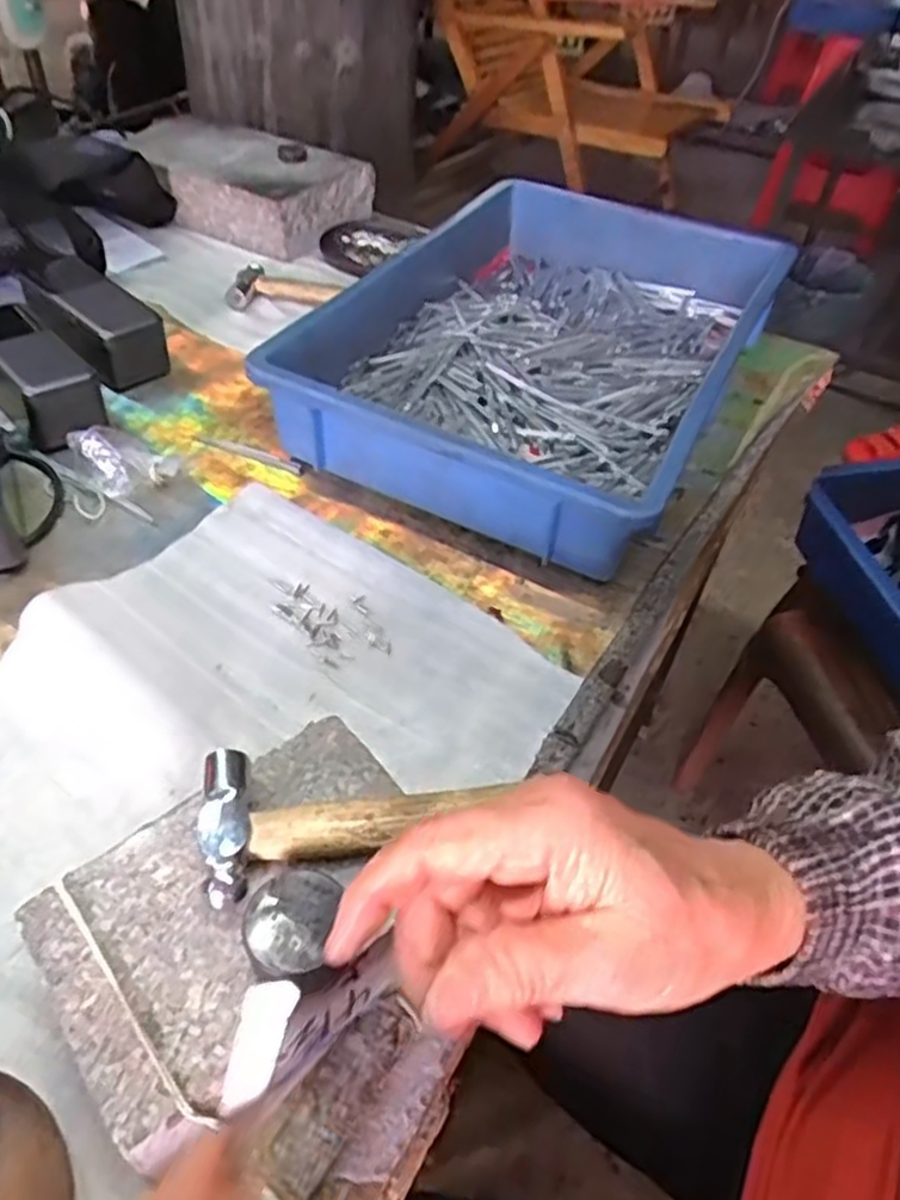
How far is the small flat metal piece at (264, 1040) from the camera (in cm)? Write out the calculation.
Edges: (279, 980), (230, 1116)
Actual size ~ 3.9 cm
Apparent size = sqrt((279 - 230)**2 + (1116 - 980)**2) = 145 px
Focal length ~ 810 px
Distance = focal length * actual size / apparent size = 810 * 3.9 / 145 = 21.8 cm
